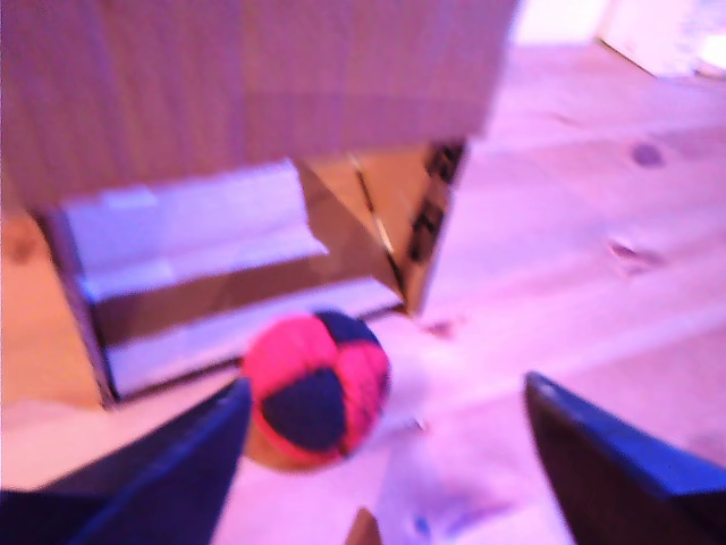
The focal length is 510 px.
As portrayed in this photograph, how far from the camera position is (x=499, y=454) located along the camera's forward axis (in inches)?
8.39

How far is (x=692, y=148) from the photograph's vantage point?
43.7 cm

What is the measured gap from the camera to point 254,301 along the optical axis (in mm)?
225

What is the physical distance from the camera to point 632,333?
27.2 cm

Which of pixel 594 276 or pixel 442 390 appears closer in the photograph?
pixel 442 390

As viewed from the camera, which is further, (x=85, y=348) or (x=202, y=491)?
(x=85, y=348)

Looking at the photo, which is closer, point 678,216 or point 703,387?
point 703,387

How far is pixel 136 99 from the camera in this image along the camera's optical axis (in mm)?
107

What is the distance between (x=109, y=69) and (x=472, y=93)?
0.325 feet

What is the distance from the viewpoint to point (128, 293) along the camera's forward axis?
0.677ft

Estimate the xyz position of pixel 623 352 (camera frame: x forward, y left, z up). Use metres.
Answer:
(0.262, -0.131, -0.039)

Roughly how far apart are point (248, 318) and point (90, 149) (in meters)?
0.12

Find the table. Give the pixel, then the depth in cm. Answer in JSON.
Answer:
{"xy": [591, 296], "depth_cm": 28.9}

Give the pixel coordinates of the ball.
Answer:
(317, 388)

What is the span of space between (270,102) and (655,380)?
0.744 ft

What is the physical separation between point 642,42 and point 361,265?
0.49m

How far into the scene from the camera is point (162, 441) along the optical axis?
0.09m

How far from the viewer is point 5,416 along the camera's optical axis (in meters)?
0.20

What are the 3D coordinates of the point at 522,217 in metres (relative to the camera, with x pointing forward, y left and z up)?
(0.336, -0.102, 0.039)
